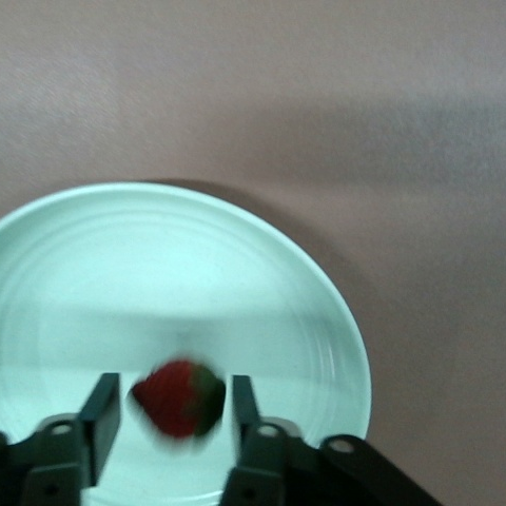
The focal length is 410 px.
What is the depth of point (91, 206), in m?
0.169
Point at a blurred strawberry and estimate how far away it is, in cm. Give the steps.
Location: (176, 399)
Edge pixels: (161, 365), (207, 434)
Span in pixels = √((207 - 161)² + (434 - 365)²) = 83 px
True span ≈ 3.3 cm
Depth = focal length × true span / span in pixels = 410 × 3.3 / 83 = 16.3 cm
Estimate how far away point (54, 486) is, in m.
0.086
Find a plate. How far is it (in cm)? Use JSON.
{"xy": [124, 274], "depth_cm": 18.7}
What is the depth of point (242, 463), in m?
0.097
